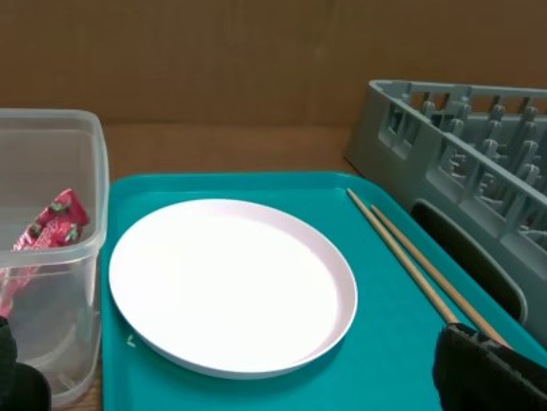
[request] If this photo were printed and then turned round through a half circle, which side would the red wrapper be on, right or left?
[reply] Right.
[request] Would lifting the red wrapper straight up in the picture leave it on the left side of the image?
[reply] Yes.
